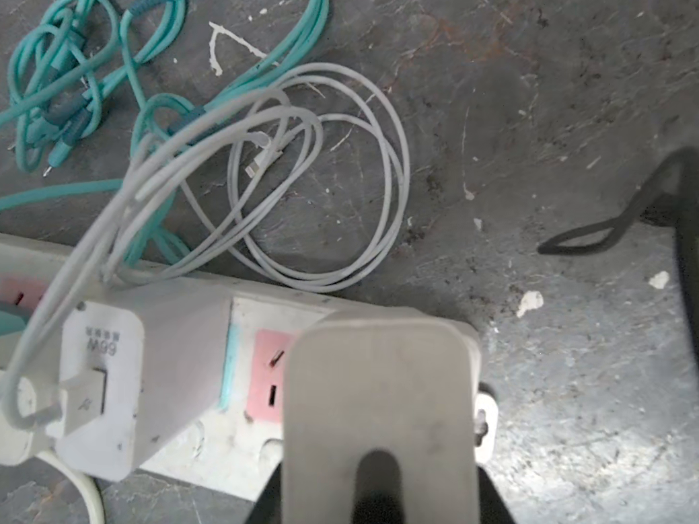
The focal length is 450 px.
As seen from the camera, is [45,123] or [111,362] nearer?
[111,362]

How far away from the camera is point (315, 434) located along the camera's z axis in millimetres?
76

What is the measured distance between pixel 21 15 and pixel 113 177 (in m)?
0.101

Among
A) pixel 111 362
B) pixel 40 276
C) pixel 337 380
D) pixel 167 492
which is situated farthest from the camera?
pixel 167 492

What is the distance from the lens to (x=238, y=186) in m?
0.224

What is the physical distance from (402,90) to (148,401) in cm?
15.0

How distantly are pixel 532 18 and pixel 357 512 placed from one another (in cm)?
19.1

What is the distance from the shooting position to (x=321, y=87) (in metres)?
0.209

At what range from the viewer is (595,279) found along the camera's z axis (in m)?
0.182

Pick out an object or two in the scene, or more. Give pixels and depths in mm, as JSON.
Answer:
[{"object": "white power strip", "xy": [188, 458], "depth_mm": 201}]

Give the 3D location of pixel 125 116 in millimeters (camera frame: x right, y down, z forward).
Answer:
(-113, -71, 238)

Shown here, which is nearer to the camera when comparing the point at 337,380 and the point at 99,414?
the point at 337,380

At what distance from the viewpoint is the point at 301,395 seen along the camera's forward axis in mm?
76

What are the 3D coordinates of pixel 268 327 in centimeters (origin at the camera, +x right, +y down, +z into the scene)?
(-3.2, 2.4, 18.9)

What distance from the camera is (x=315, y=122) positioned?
19.6 cm

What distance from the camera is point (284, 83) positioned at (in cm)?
20.7

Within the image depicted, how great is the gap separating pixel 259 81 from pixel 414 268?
0.104m

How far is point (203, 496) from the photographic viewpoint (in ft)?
0.771
